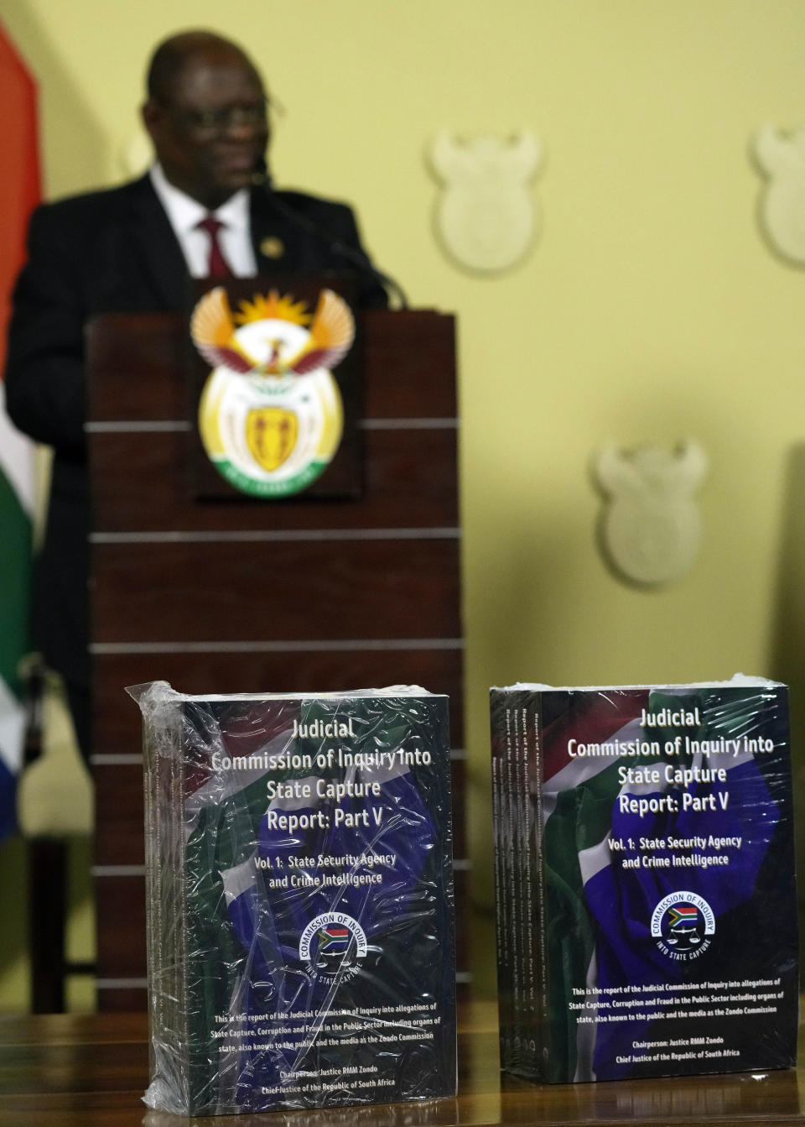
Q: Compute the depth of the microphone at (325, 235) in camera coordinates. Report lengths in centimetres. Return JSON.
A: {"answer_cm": 319.4}
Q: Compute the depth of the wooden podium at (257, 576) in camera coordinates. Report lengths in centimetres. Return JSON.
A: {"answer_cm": 299.6}
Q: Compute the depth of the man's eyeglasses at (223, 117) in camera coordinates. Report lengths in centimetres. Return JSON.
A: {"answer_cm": 343.4}
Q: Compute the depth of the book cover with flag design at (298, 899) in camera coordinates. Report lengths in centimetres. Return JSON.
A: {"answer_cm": 171.8}
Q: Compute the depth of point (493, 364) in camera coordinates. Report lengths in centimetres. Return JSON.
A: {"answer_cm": 460.4}
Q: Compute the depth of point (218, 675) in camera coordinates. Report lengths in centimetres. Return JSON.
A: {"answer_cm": 297.5}
